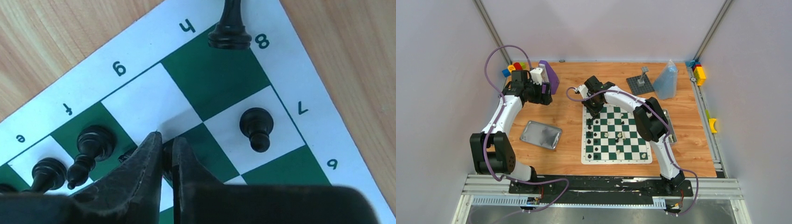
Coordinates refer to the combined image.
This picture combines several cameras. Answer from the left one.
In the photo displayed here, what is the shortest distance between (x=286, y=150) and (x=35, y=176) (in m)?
0.133

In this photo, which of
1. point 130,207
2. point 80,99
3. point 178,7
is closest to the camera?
point 130,207

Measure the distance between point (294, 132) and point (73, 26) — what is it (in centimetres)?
11.6

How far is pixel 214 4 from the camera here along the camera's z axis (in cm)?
12.6

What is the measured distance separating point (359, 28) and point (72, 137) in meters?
0.146

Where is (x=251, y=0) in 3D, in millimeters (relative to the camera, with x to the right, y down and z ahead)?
(22, -46, 125)

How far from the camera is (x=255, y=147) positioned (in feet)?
0.427

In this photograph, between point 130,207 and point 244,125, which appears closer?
point 130,207

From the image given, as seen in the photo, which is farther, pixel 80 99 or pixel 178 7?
pixel 80 99

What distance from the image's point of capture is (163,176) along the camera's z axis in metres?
0.125

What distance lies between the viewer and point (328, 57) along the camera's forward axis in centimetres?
13.6

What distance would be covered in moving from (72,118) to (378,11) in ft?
0.486

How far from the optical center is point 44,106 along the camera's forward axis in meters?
0.152

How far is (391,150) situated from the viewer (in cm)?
15.5

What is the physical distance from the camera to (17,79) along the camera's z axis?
147 millimetres

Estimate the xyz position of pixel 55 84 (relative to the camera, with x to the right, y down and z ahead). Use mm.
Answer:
(-71, -14, 146)

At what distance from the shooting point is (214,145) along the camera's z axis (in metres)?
0.157

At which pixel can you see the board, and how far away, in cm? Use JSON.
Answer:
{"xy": [95, 88], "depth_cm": 14.6}
